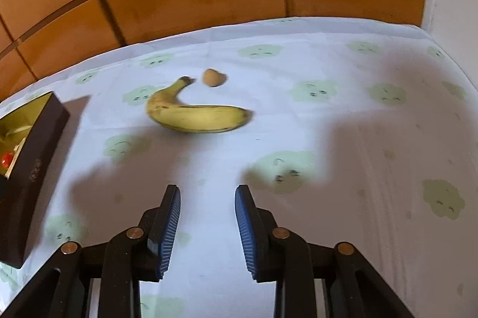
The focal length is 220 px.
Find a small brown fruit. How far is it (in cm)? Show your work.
Pixel: (213, 77)
Edges: (202, 73), (222, 83)
Size in pixels = sqrt((222 - 202)**2 + (83 - 73)**2) = 22 px
Physical size ~ 3.0 cm
Depth = focal length * physical size / size in pixels = 220 * 3.0 / 22 = 30.0 cm
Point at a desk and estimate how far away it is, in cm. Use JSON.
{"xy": [338, 104], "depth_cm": 22.3}
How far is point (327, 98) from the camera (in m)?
0.233
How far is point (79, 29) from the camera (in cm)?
44.1
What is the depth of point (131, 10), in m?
0.414
